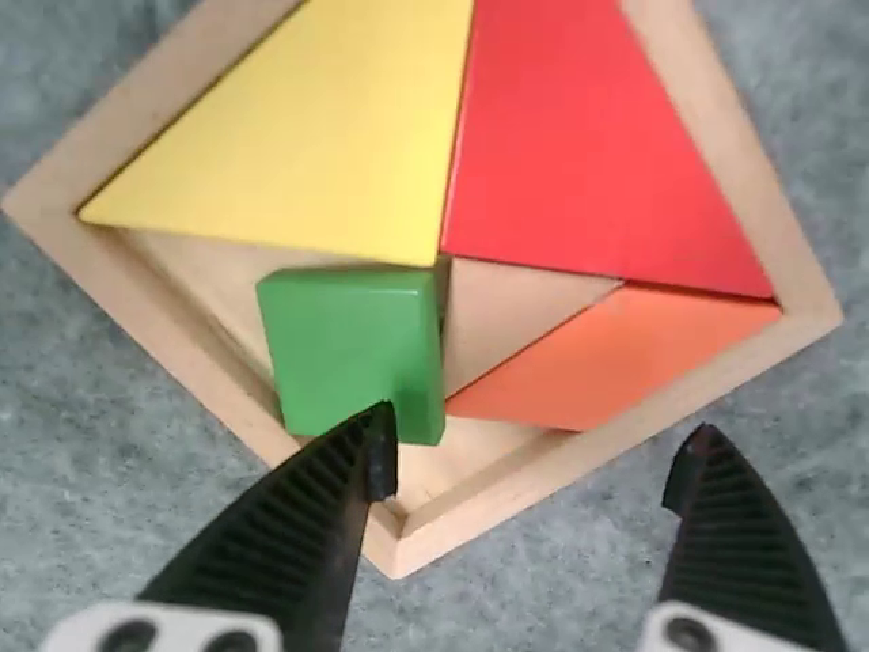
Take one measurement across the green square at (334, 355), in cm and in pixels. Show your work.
Physical span ≈ 3.7 cm
Edge pixels: (270, 357), (441, 354)
Span in the image = √((441 − 270)² + (357 − 354)²) = 171 px
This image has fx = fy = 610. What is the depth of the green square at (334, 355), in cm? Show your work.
Depth = focal length × physical span / span in the image = 610 × 3.7 / 171 = 13.2 cm
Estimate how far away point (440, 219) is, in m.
0.12
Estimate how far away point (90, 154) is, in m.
0.12
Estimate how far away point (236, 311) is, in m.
0.14
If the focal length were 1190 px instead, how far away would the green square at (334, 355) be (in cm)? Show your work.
Depth = focal length × physical span / span in the image = 1190 × 3.7 / 171 = 25.7 cm
